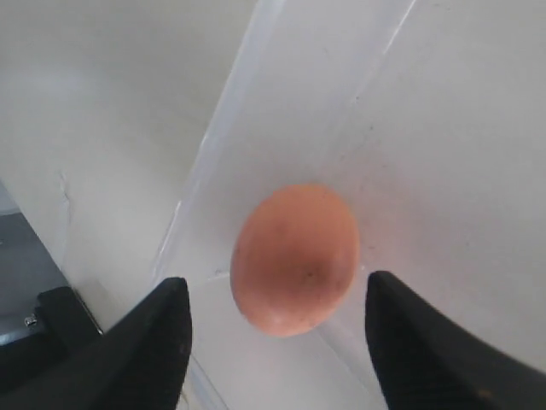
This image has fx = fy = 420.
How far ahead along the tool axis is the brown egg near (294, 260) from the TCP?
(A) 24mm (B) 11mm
(B) 11mm
